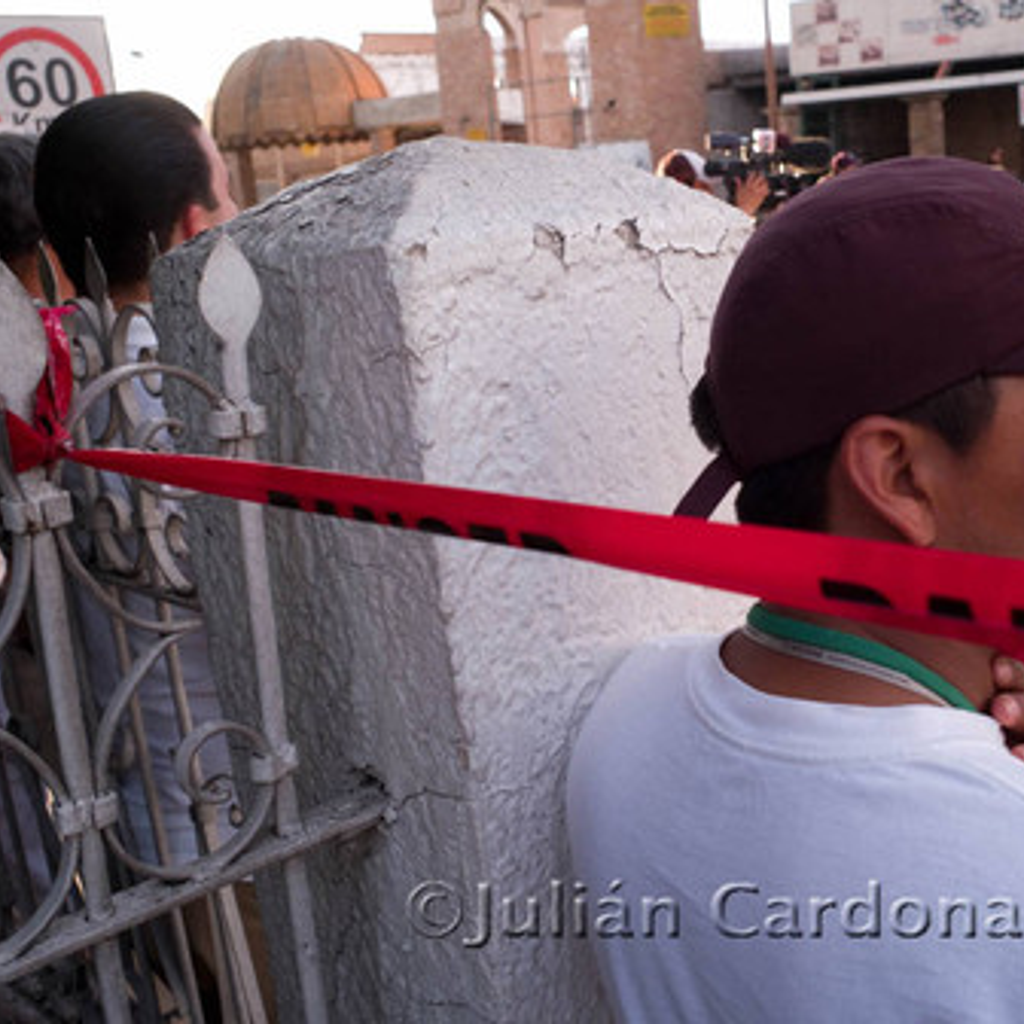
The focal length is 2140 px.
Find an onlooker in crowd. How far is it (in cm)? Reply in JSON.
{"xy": [132, 214], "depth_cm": 290.6}
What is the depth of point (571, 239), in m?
2.376
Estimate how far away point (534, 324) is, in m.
2.355
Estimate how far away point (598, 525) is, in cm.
210.6
